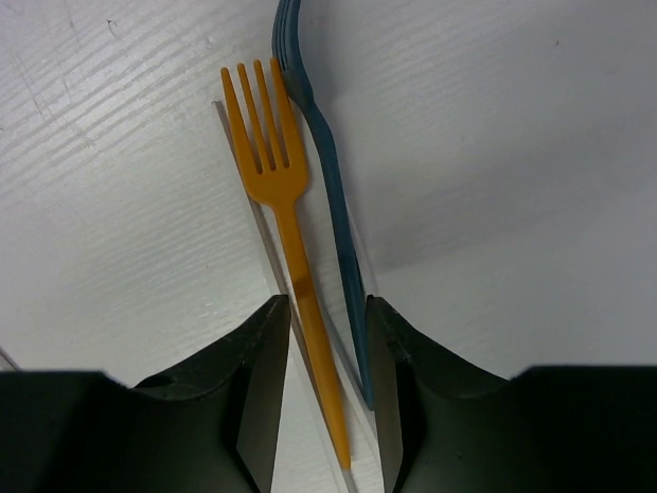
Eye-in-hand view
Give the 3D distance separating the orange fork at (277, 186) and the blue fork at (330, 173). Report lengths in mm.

19mm

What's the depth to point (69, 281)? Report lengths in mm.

167mm

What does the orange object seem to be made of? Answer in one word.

Plastic

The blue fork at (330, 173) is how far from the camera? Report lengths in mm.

147mm

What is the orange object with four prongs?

It is a fork.

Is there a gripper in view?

Yes, at the bottom.

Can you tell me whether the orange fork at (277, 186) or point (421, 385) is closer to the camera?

point (421, 385)

